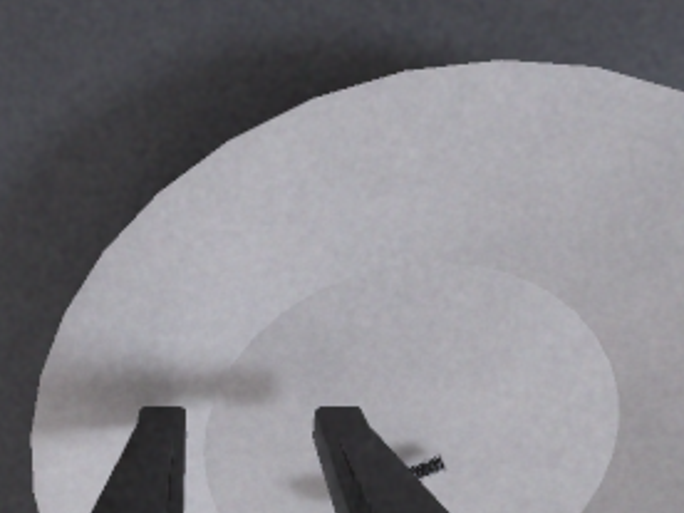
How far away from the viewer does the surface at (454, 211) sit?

Its depth is about 0.114 meters.

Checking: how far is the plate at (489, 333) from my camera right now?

It's roughly 0.129 meters from the lens.

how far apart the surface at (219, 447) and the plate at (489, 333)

Best guess: 0.062 meters.

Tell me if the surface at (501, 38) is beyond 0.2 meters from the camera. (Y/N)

N

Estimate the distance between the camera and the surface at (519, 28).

0.118 meters from the camera.

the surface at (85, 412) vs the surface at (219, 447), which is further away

My answer is the surface at (219, 447).

